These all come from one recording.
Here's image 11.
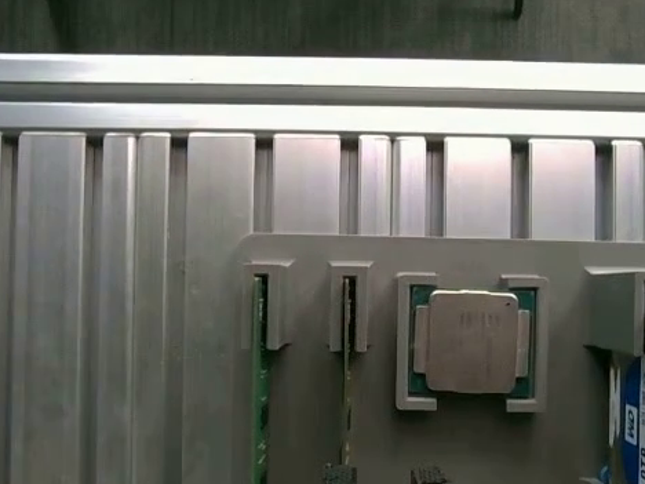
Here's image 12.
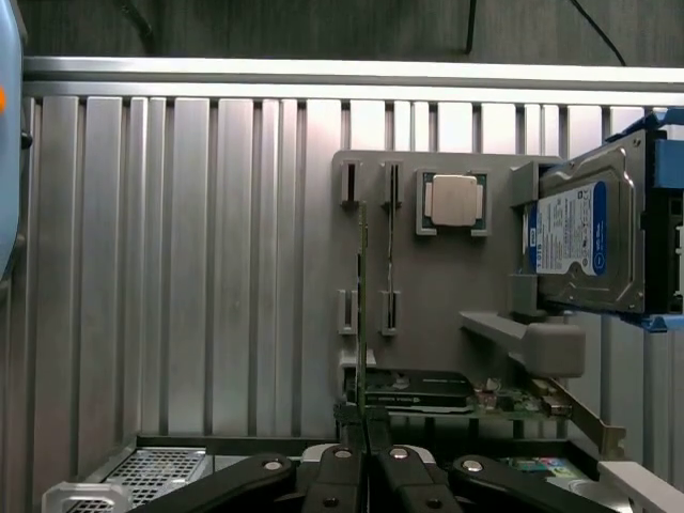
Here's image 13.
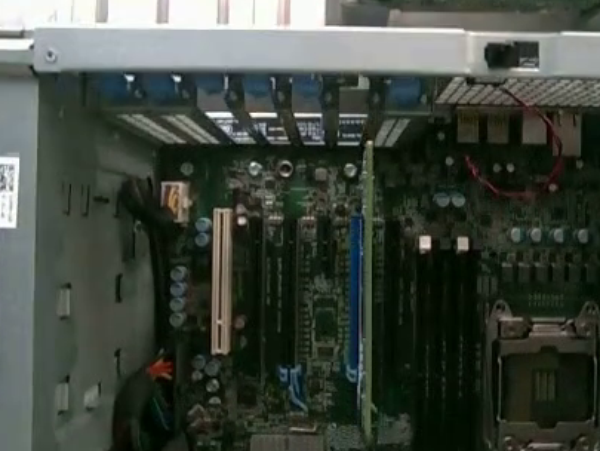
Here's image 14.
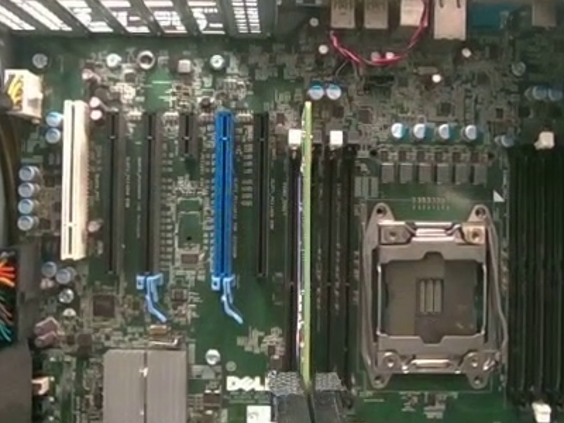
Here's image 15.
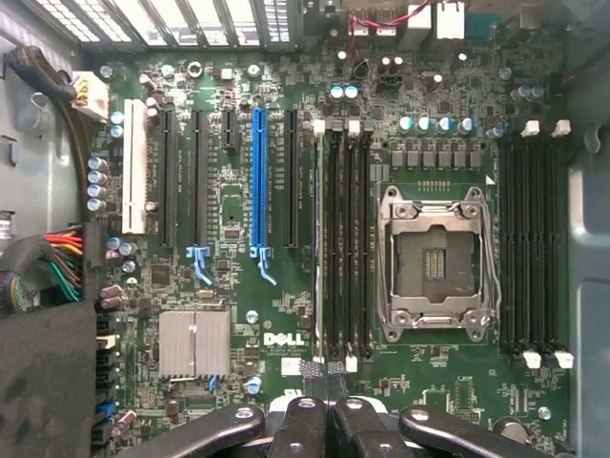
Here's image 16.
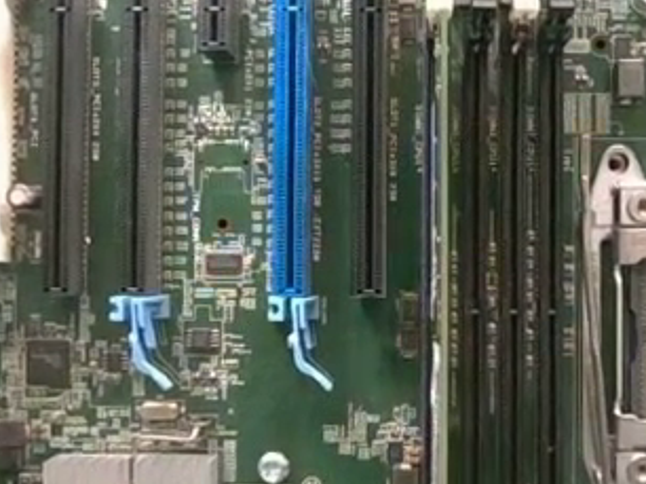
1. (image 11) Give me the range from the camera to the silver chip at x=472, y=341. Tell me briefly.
The silver chip at x=472, y=341 sits about 22.4 cm away.
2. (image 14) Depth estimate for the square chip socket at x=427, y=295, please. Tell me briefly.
About 31.5 cm from the camera.
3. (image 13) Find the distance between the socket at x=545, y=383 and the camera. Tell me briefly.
34.5 cm from the camera.
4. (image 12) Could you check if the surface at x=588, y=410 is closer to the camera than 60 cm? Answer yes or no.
yes
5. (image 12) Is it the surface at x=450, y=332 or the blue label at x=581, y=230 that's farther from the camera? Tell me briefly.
It would be the surface at x=450, y=332.
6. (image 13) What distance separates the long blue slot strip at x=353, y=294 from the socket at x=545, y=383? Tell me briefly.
Best guess: 13.0 cm.
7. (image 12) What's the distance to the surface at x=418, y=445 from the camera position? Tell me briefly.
That's 36.9 cm.
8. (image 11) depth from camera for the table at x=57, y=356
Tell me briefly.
Around 25.5 cm.
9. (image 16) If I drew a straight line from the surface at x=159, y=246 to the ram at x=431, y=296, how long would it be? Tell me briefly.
They're about 7.4 cm apart.
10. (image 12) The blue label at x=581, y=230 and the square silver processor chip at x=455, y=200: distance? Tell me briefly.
Roughly 10.6 cm.
